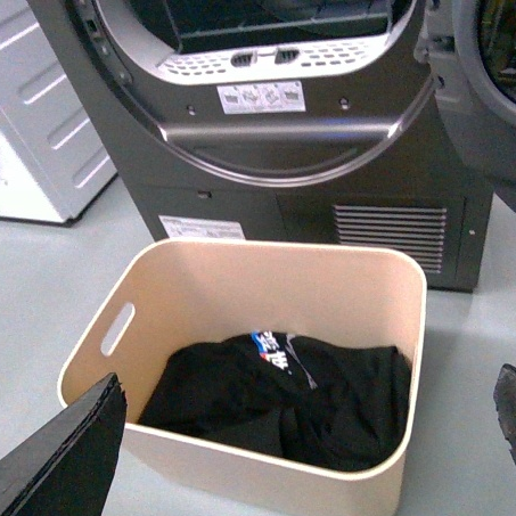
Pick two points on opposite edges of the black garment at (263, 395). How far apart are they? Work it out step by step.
Actual size: about 32.7 cm
Opposite edges: (159, 382), (406, 414)
Size in pixels = sqrt((406 - 159)^2 + (414 - 382)^2) = 249 px
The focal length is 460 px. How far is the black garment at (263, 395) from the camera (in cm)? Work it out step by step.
Distance from the camera = focal length * actual size / size in pixels = 460 * 32.7 / 249 = 60.4 cm
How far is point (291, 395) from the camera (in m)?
0.59
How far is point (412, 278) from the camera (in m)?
0.47
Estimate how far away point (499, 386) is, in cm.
9.8
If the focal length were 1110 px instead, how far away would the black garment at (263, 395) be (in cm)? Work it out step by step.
Distance from the camera = focal length * actual size / size in pixels = 1110 * 32.7 / 249 = 145.8 cm
